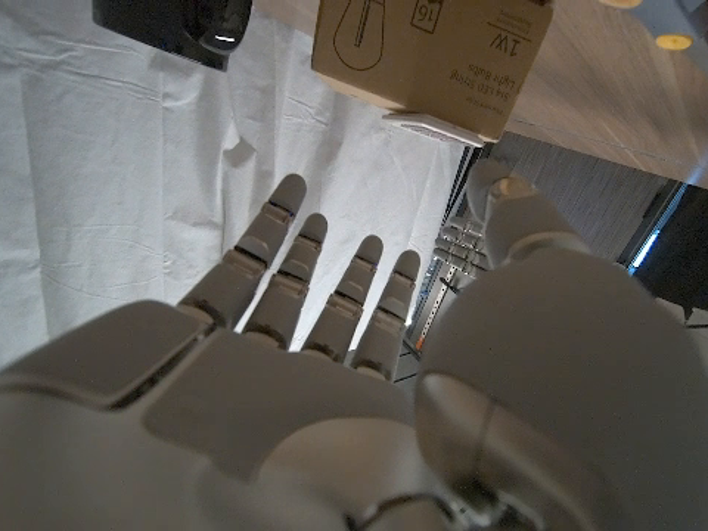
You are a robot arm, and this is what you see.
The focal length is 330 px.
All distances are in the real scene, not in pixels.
The distance from pixel (61, 93) to pixel (629, 224) is 218.6 cm.
The camera sees pixel (640, 233) at a depth of 161.2 cm.
The distance between the camera and pixel (629, 224) comes out to 165.4 cm.
The camera is separated from pixel (214, 24) by 21.2 cm.
Measured in 3D, the distance from pixel (626, 126) to pixel (142, 195) is 80.4 cm.
